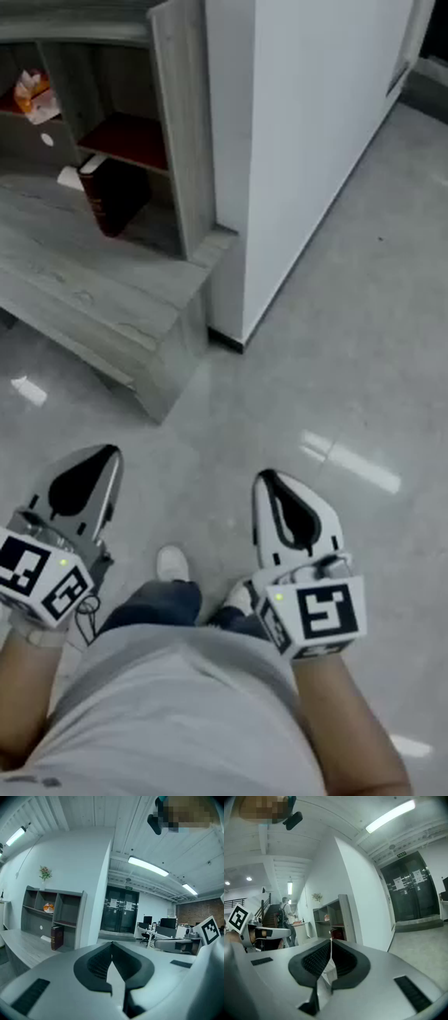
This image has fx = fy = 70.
> Using depth, how far is the surface at 363,881 from the shelf at 344,919?
A) 0.30 m
B) 0.43 m
C) 0.88 m
D) 0.61 m
D) 0.61 m
> What's the distance to the surface at 376,868 from the camera position?
A) 0.24 m
B) 0.49 m
C) 1.93 m
D) 0.97 m
C) 1.93 m
> distance camera the surface at 370,854
A) 1.67 m
B) 3.19 m
A) 1.67 m
> The surface at 315,917 closer than the shelf at 344,919?
A) Yes
B) No
B) No
> Estimate depth: the surface at 373,877.
A) 2.07 m
B) 1.24 m
B) 1.24 m
> Is the surface at 354,955 nearer the camera than the surface at 363,881, or is it the reverse?
A) the surface at 354,955
B) the surface at 363,881
A) the surface at 354,955
> Distance of the surface at 354,955 relative to the surface at 311,870?
A) 1.04 m
B) 2.05 m
B) 2.05 m
